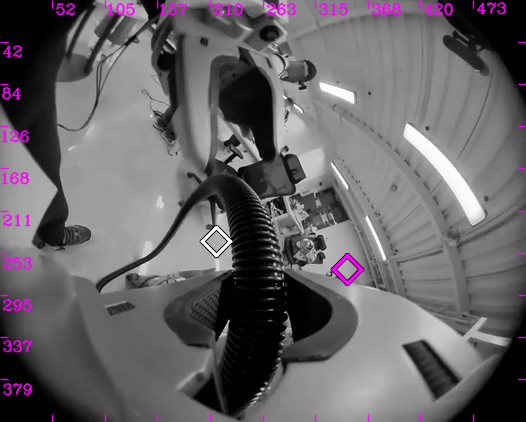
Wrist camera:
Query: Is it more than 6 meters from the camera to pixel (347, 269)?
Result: nope
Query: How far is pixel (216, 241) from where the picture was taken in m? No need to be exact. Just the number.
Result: 1.4
